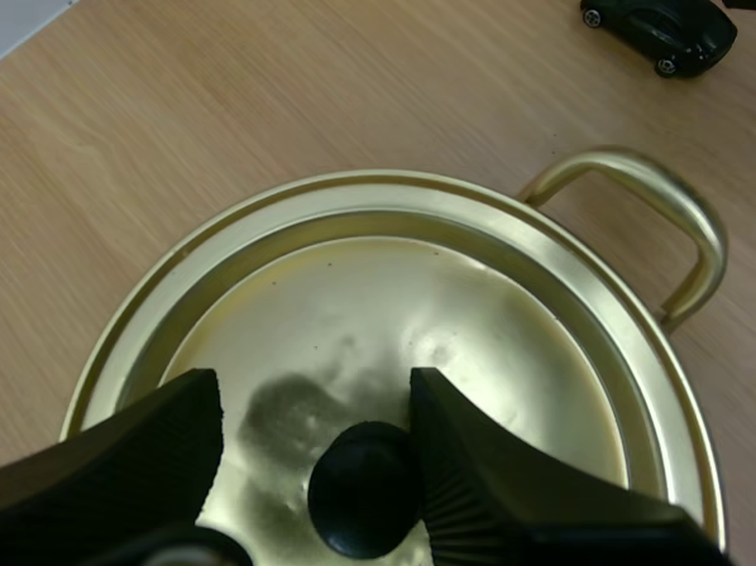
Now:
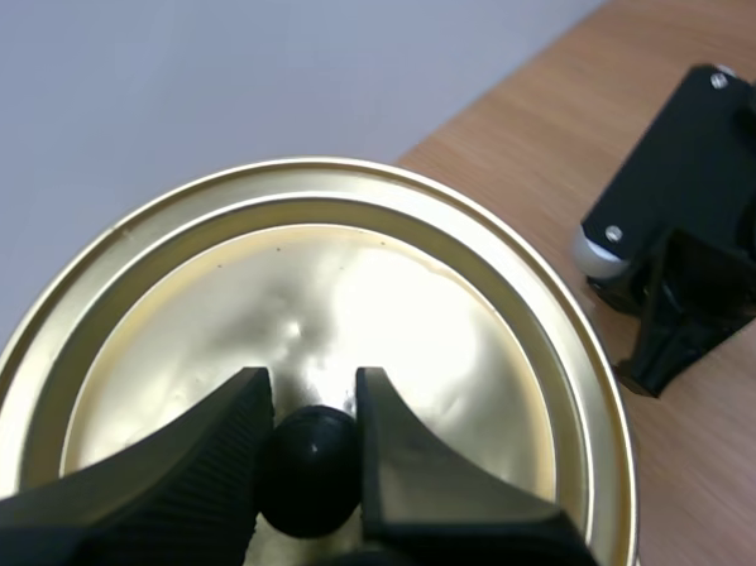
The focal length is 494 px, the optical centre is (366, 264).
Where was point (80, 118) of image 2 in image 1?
out of view
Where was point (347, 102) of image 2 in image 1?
out of view
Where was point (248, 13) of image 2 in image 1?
out of view
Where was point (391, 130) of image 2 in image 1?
out of view
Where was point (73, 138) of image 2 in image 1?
out of view
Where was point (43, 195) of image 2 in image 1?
out of view
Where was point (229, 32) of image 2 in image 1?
out of view
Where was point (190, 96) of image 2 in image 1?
out of view
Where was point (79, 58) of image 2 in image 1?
out of view
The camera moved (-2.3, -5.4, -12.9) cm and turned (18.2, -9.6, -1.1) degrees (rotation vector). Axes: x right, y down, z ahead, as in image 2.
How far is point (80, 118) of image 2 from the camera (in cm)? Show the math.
Match in image 1: out of view, so can't triangulate
Estimated depth ≈ 28.3 cm
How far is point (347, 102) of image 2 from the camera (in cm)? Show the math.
Match in image 1: out of view, so can't triangulate
Estimated depth ≈ 39.8 cm
